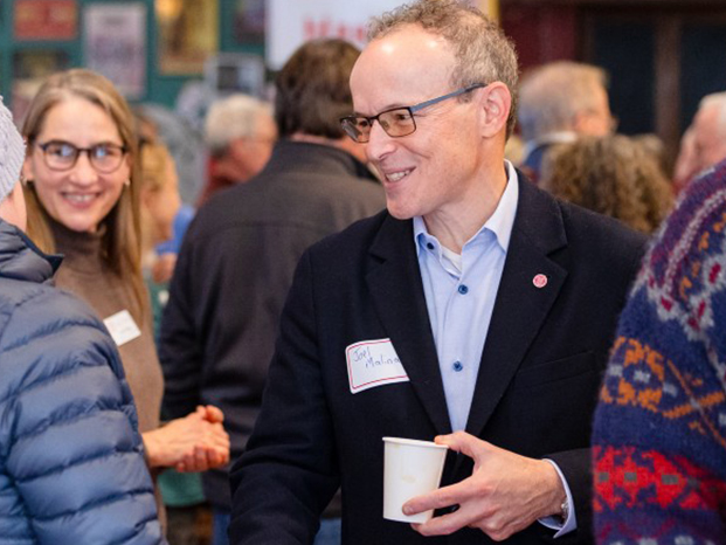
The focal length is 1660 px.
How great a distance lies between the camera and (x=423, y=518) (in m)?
2.18

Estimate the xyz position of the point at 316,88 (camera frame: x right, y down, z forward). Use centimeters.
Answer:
(-11, -44, 394)

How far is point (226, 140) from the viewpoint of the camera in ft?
19.9

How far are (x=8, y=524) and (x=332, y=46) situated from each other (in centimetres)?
230

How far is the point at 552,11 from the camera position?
37.4 feet

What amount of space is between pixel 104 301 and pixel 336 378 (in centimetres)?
92

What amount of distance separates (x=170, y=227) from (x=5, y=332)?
13.1 feet

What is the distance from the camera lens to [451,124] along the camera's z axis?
97.6 inches

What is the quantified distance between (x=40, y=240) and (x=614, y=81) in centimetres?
894

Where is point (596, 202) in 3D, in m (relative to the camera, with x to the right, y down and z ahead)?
(0.61, -0.18, 4.41)

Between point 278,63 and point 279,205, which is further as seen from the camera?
point 278,63

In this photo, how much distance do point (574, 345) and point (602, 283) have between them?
4.3 inches

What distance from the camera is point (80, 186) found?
3.17 m

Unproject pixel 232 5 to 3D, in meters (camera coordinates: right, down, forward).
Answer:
(-0.97, -1.98, 12.23)

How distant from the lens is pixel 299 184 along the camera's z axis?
3.87 meters

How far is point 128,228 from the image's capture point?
3.32 metres

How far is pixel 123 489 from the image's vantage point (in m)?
1.82

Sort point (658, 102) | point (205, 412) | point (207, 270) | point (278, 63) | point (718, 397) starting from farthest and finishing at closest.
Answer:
point (658, 102)
point (278, 63)
point (207, 270)
point (205, 412)
point (718, 397)

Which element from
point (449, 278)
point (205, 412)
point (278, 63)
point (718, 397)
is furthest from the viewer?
point (278, 63)

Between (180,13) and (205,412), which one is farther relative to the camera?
(180,13)

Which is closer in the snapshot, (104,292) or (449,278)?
(449,278)

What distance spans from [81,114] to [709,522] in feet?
5.88

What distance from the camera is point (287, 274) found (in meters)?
3.81
